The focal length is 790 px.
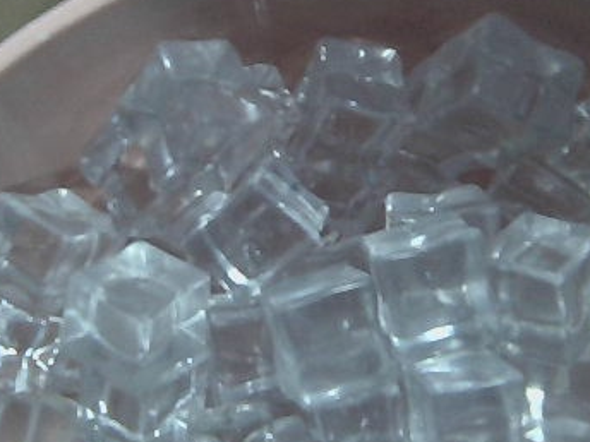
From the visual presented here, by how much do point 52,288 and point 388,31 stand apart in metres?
0.089

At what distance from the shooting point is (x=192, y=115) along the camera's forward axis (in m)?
0.152

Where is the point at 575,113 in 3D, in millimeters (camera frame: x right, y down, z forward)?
(56, -22, 161)

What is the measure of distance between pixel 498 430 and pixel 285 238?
58mm

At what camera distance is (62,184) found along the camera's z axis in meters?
0.169

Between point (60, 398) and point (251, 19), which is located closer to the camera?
point (251, 19)

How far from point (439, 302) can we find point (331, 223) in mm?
30

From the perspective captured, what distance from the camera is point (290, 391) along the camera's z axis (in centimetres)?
16.7

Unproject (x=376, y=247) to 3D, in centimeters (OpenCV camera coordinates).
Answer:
(1.7, 0.5, 16.5)

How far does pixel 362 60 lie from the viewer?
17.1cm

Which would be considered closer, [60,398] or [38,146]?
[38,146]

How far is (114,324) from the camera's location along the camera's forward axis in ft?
0.534

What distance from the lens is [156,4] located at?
0.128 metres

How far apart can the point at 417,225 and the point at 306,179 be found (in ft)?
0.085

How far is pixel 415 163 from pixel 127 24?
0.245ft

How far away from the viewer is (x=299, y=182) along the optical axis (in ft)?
0.570

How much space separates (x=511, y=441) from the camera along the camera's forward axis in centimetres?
16.8

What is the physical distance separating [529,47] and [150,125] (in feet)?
0.251

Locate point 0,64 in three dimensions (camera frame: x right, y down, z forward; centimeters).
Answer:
(-4.4, -2.4, 11.6)

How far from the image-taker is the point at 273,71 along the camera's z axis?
0.173 m
